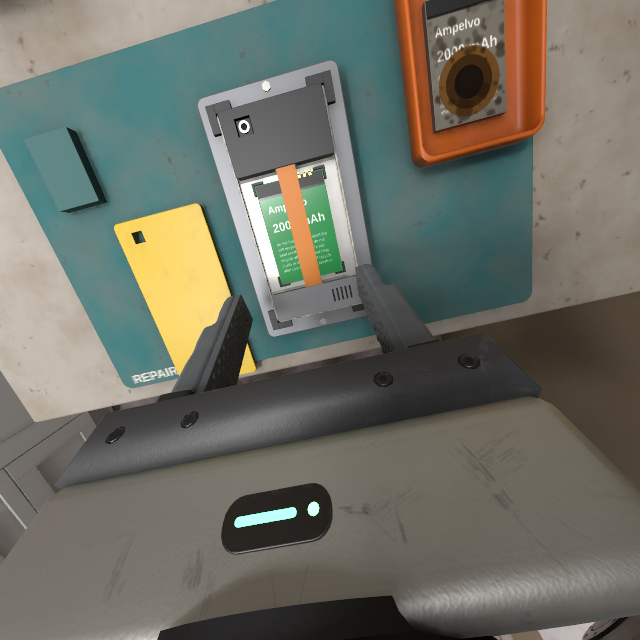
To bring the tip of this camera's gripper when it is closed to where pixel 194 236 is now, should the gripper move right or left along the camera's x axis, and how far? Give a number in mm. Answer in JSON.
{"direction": "left", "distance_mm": 79}

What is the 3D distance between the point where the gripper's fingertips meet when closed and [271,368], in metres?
0.091

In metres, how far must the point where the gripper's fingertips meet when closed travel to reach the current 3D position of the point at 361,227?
0.064

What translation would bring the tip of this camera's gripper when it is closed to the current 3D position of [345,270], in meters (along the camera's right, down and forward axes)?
(0.029, -0.019, 0.018)

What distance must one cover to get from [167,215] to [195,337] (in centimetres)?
9.1

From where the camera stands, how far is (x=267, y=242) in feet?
0.548

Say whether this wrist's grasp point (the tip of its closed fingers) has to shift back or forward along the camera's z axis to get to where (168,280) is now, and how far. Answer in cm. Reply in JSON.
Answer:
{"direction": "forward", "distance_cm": 3.2}

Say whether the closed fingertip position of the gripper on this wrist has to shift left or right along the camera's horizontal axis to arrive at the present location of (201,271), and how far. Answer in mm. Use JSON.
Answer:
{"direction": "left", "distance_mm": 77}

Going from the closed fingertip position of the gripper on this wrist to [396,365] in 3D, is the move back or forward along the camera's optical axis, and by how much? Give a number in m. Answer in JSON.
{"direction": "back", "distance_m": 0.089}

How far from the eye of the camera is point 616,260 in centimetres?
18.9

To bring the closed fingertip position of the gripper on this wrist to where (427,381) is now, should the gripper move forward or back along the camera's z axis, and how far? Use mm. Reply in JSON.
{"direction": "back", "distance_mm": 95}

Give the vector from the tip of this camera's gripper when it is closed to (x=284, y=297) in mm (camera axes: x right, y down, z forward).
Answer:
(-14, 0, 20)

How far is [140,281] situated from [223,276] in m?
0.063

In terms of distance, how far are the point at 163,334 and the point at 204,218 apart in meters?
0.097

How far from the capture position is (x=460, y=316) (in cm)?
20.1

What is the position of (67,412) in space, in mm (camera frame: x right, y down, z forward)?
(-235, 86, 226)

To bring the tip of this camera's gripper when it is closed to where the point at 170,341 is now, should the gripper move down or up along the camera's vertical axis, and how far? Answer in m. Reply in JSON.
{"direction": "down", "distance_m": 0.033}

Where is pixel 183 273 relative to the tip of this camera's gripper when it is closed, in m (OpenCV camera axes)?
(-0.091, -0.019, 0.031)

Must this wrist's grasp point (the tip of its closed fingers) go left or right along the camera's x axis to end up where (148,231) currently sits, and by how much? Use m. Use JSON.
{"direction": "left", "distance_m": 0.111}

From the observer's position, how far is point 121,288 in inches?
7.48
